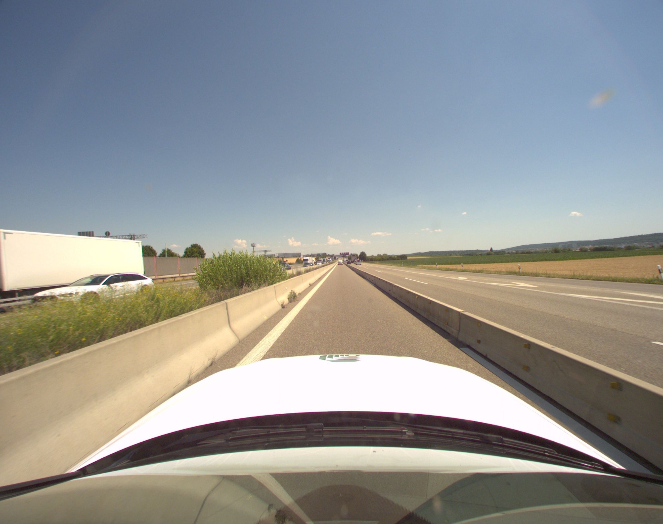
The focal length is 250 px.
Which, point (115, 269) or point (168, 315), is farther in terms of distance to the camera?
point (115, 269)

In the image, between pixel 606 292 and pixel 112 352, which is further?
pixel 606 292

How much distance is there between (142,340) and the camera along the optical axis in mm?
2755

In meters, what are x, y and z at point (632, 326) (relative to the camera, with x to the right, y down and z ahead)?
(6.67, 1.46, 5.58)

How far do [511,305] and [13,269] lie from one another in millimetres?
20261

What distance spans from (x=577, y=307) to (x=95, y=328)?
11.4m

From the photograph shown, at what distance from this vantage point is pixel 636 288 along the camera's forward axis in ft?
40.1

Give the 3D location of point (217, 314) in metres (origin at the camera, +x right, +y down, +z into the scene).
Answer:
(-2.09, 0.93, 4.36)

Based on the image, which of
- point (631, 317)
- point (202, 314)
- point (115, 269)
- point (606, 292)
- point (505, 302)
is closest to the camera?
point (202, 314)

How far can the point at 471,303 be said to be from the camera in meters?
8.74

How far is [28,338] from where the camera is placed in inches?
104

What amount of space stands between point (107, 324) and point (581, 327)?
8598 millimetres

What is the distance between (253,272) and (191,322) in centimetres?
540

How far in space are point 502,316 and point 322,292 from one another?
7693mm

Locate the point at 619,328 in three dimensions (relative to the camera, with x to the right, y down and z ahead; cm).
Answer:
(613, 146, 537)

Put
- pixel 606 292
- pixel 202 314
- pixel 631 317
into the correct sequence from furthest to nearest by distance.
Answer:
pixel 606 292, pixel 631 317, pixel 202 314

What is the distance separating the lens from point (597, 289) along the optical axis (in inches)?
480

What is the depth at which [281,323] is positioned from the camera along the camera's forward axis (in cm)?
621

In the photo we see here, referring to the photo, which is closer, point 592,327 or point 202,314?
point 202,314

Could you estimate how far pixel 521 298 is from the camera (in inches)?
388

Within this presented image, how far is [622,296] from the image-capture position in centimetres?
993

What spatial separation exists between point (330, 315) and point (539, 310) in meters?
6.30

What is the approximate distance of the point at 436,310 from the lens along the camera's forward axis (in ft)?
19.4
